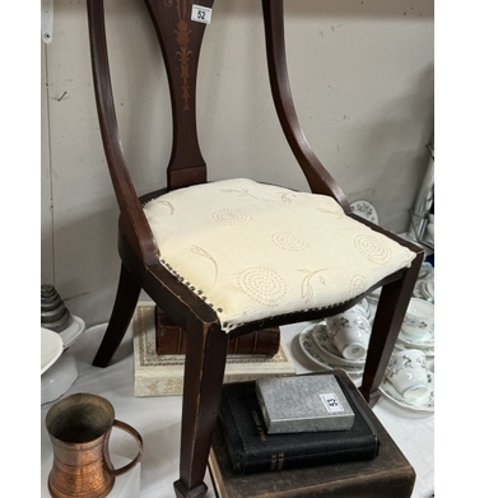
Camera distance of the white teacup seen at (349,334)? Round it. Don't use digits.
five feet
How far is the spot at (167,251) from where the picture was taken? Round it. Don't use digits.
four feet
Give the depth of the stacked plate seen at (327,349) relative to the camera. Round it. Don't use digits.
five feet
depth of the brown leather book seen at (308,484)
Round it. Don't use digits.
four feet
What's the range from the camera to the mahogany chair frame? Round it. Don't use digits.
five feet
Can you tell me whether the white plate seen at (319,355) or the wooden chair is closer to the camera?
the wooden chair
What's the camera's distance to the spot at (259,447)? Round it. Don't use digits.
four feet
